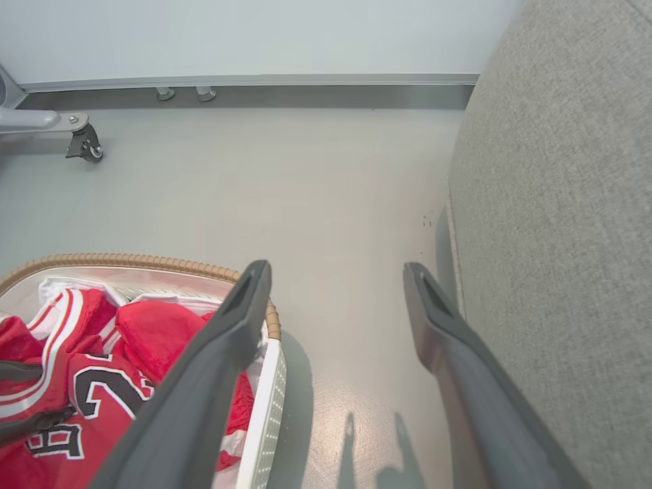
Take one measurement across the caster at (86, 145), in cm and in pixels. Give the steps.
Physical span: about 6.7 cm
Edge pixels: (84, 158), (90, 124)
Span in pixels = sqrt((90 - 84)^2 + (158 - 124)^2) = 35 px
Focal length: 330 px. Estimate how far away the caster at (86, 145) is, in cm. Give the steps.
Distance from the camera = focal length * physical span / span in pixels = 330 * 6.7 / 35 = 63.2 cm
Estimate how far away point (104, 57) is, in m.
0.62
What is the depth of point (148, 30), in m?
0.56
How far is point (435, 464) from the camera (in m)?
0.35
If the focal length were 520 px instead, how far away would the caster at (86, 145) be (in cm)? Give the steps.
Distance from the camera = focal length * physical span / span in pixels = 520 * 6.7 / 35 = 99.5 cm
